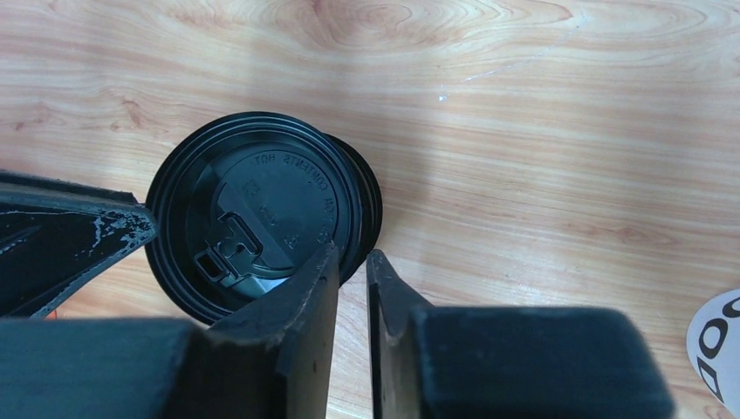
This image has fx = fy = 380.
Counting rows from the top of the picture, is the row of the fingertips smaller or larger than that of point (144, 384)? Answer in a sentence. The row number is smaller for the fingertips.
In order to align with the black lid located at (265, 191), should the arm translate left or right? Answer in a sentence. To grasp the black lid located at (265, 191), the jaws have to slide left.
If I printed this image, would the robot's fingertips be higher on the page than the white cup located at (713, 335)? Yes.
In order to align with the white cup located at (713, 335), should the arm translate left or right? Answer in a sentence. To grasp the white cup located at (713, 335), the jaws have to slide right.
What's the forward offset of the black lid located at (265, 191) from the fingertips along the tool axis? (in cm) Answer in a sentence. To be level with the black lid located at (265, 191), the gripper must still advance 3.0 centimeters.
